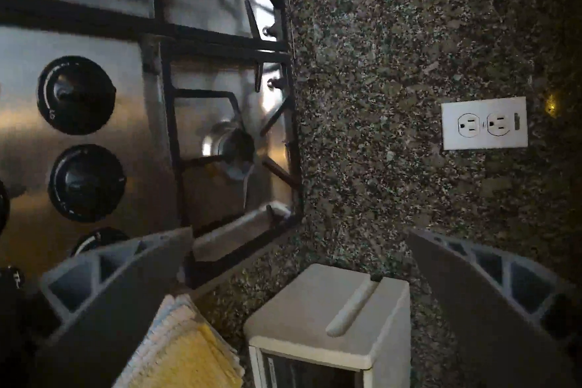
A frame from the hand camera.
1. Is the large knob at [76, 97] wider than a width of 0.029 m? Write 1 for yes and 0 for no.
1
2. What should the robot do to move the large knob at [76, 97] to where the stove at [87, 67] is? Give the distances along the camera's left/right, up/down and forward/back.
0.002 m right, 0.028 m up, 0.012 m forward
